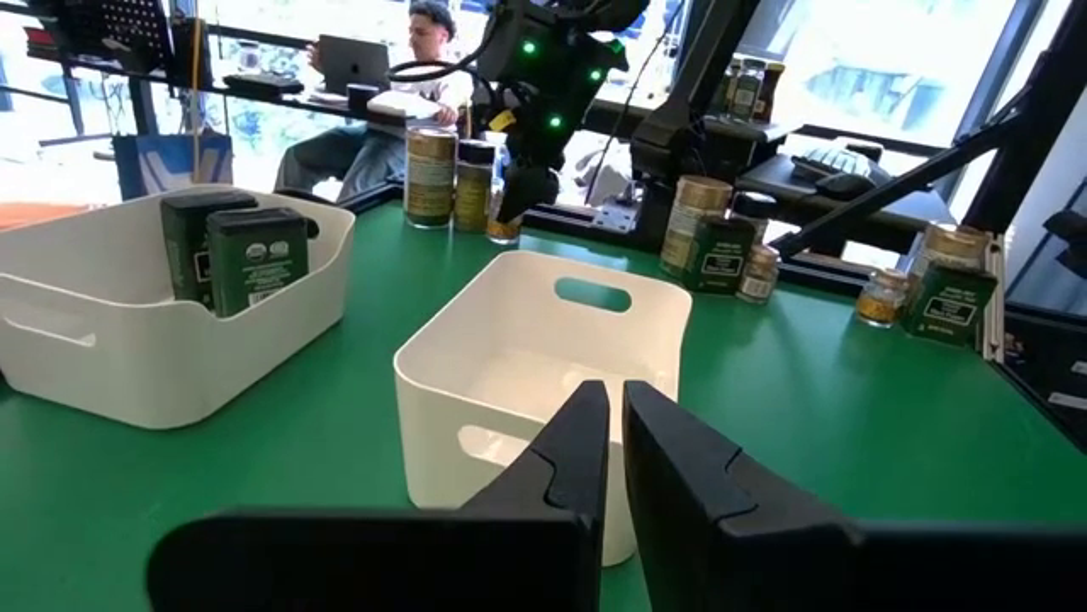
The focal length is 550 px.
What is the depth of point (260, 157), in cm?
303.4
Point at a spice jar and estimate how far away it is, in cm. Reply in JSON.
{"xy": [880, 300], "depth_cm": 59.3}
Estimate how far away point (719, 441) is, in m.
0.077
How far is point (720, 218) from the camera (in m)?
0.595
